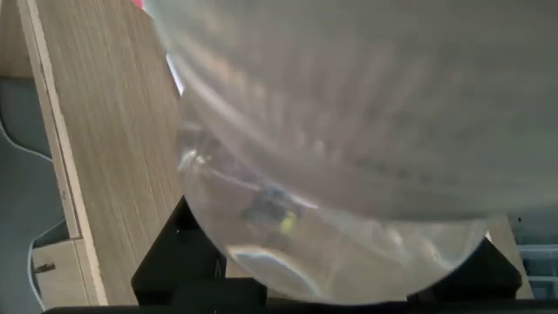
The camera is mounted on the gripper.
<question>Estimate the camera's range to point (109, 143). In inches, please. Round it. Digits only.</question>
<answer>12</answer>
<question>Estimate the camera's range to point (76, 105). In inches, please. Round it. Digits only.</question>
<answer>12</answer>
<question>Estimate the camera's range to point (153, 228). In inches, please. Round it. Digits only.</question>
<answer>13</answer>
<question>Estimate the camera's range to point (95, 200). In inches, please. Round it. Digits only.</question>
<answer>11</answer>
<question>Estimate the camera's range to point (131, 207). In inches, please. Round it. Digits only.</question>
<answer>12</answer>
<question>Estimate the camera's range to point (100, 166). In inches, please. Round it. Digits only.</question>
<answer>12</answer>
